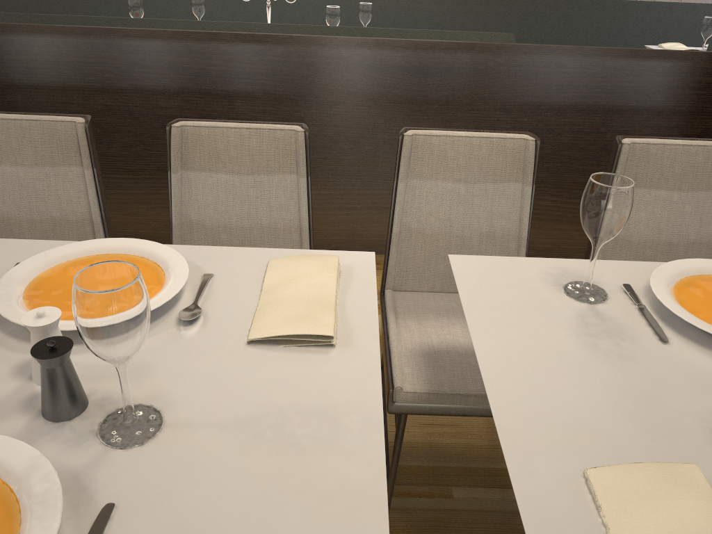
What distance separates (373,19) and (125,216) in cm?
255

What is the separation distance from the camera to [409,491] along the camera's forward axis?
168 cm

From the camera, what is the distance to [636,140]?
160cm

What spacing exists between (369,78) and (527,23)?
248 centimetres

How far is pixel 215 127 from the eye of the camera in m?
1.58

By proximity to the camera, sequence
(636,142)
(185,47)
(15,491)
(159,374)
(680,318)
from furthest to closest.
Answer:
1. (185,47)
2. (636,142)
3. (680,318)
4. (159,374)
5. (15,491)

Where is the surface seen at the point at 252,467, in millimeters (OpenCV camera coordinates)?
(-128, 280, 762)

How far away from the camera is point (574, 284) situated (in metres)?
1.20

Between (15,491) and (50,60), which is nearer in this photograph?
(15,491)

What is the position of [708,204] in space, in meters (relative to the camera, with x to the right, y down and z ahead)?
(0.94, -0.10, 1.65)

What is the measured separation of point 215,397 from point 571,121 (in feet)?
7.24

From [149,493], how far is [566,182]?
7.93ft

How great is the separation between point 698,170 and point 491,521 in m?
1.06

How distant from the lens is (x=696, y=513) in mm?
700

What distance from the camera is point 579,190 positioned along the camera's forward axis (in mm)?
2772

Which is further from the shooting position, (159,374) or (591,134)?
(591,134)

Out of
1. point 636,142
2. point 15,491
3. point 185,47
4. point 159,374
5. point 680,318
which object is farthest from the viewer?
point 185,47

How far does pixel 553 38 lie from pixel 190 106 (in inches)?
120

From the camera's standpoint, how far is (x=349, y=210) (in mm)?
2818

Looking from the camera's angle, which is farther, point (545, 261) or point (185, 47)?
point (185, 47)

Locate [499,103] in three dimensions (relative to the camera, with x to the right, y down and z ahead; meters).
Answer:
(0.61, -0.58, 2.60)

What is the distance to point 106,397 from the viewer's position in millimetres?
865

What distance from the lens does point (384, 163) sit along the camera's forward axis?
272 centimetres
